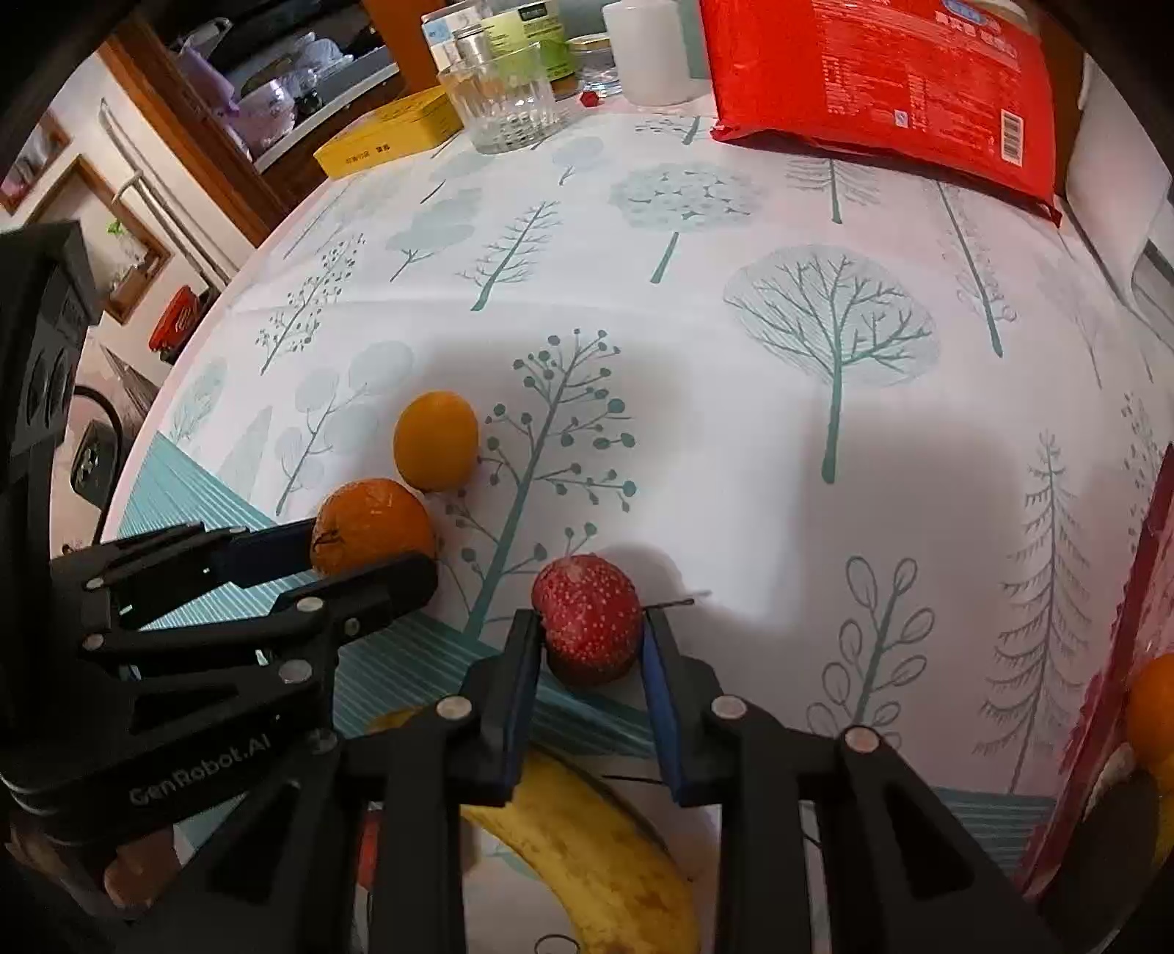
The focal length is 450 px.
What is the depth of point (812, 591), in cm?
12.5
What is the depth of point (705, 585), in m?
0.133
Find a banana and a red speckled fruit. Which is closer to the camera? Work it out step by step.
Banana: at (621, 889), depth ≈ 8.0 cm
Red speckled fruit: at (588, 604), depth ≈ 10.9 cm
Compare the depths: 8.0 < 10.9
Closer: banana
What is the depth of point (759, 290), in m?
0.167
